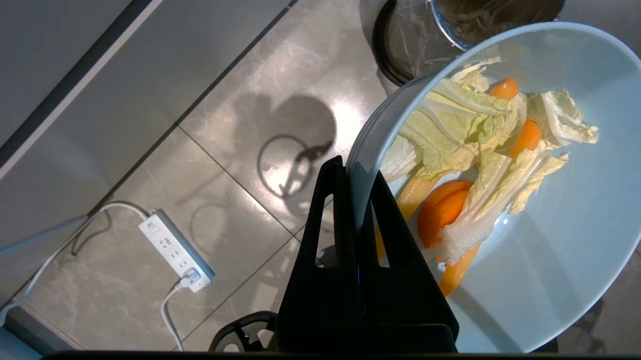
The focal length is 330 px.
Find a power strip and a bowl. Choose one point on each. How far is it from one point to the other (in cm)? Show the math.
Power strip: at (158, 229), depth: about 75.2 cm
Bowl: at (555, 253), depth: about 16.4 cm
Gap in the image plane: about 49.9 cm
Depth gap = 75.2 - 16.4 = 58.8 cm
Straight-line distance = sqrt(gap in the image plane^2 + depth gap^2) = sqrt(49.9^2 + 58.8^2) = 77.1 cm
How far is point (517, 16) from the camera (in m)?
0.494
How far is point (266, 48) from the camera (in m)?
0.713
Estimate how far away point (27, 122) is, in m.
0.302
